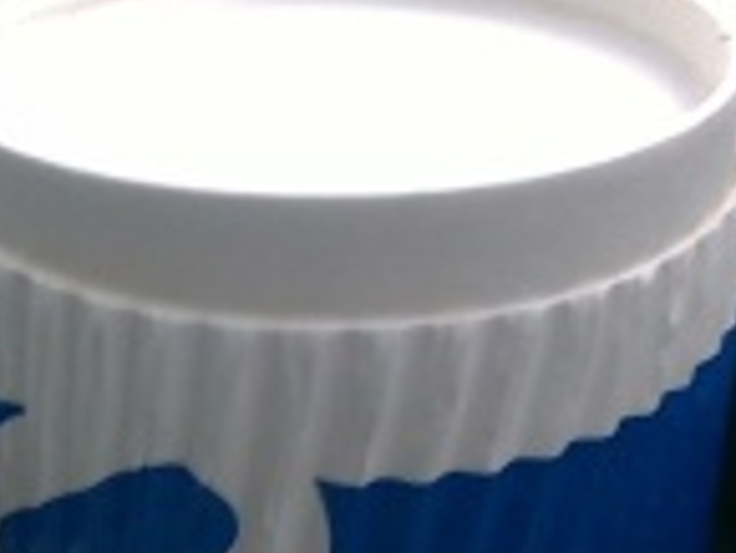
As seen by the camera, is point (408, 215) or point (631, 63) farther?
point (631, 63)

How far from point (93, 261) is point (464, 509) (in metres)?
0.03

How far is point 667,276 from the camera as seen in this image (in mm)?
71

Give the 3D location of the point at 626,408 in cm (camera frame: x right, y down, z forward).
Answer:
(1.6, 0.8, 7.1)

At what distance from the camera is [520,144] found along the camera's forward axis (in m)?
0.07

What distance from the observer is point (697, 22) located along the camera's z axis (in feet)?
0.27

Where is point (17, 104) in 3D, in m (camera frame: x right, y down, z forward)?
(-0.023, -0.011, 0.070)

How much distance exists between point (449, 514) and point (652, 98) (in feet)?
0.10

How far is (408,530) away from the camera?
2.59 inches

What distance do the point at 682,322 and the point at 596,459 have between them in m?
0.01

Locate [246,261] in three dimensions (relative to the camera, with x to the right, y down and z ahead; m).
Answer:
(-0.007, -0.001, 0.061)

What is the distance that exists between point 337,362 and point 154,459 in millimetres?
13

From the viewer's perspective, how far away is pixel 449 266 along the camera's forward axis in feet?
0.20

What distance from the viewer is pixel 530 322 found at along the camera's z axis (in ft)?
0.21

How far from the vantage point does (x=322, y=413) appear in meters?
0.06

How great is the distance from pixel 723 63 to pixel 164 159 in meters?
0.04

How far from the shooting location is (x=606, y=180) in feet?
0.21

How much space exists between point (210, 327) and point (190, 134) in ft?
0.04

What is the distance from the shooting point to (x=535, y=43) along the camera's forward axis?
8.5cm
